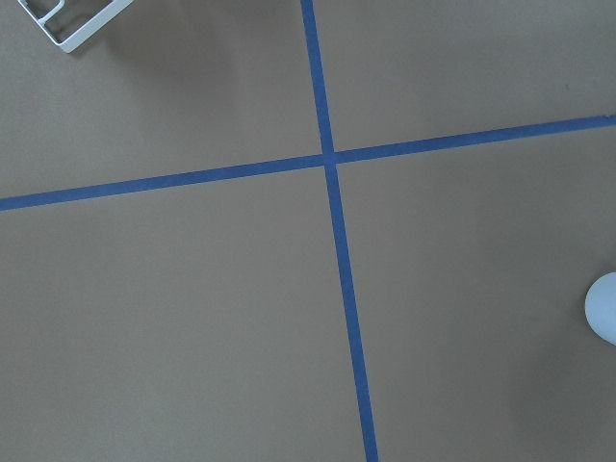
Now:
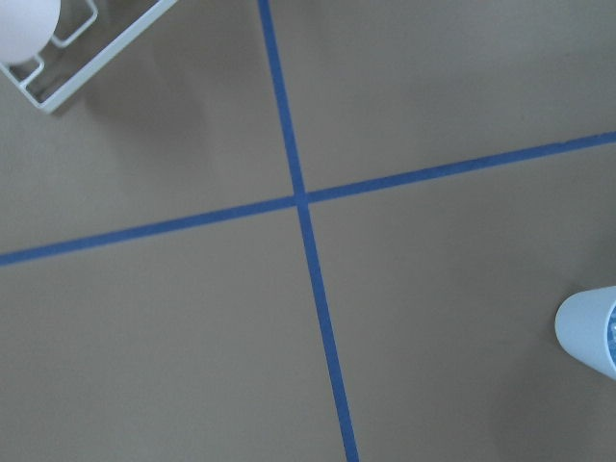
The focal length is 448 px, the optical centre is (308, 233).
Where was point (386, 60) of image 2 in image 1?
[427, 15]
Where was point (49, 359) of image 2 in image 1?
[61, 309]
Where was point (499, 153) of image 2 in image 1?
[539, 122]
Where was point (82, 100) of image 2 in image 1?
[103, 41]
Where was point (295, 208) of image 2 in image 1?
[322, 167]
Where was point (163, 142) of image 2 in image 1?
[187, 91]
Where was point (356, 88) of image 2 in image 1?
[394, 43]
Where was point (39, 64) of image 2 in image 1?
[59, 2]
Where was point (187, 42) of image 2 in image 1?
out of view
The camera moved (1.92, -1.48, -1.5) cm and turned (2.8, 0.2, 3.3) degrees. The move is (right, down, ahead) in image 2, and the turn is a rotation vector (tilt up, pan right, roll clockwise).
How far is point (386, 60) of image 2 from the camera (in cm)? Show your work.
In image 1: (427, 15)
Lens distortion: small
Corrected for the turn = (427, 15) rotated by (-2.8, -0.2, -3.3) degrees = (411, 35)
Parallax in x = 411 - 386 = 25 px
Pixels from centre = 411 - 308 = 103 px
Depth = (focal length * move right - pixels from centre * move ahead) / parallax = (448 * 1.92 - 103 * (-1.5)) / 25 = (860.16 - (-154.5)) / 25 = 1014.66 / 25 = 40.6 cm
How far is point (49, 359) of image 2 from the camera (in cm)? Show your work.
In image 1: (61, 309)
Lens distortion: small
Corrected for the turn = (61, 309) rotated by (-2.8, -0.2, -3.3) degrees = (62, 346)
Parallax in x = 62 - 49 = 13 px
Pixels from centre = 62 - 308 = -246 px
Depth = (focal length * move right - pixels from centre * move ahead) / parallax = (448 * 1.92 - (-246) * (-1.5)) / 13 = (860.16 - 369) / 13 = 491.16 / 13 = 37.8 cm
